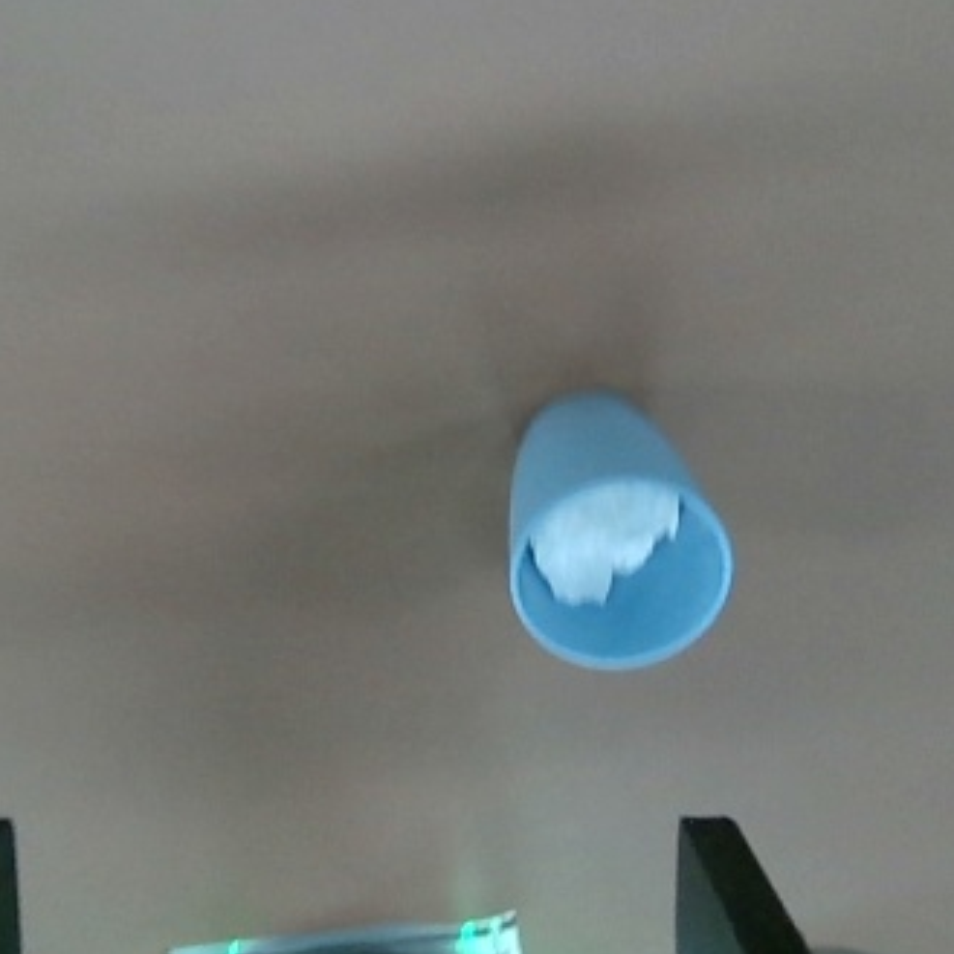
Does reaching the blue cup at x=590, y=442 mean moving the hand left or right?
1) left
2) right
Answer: 2
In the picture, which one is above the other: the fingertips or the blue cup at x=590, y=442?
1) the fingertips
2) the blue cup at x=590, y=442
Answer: 2
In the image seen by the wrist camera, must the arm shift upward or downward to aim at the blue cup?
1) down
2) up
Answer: 2
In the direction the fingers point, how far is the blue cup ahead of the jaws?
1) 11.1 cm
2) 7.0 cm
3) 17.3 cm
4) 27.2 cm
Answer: 4
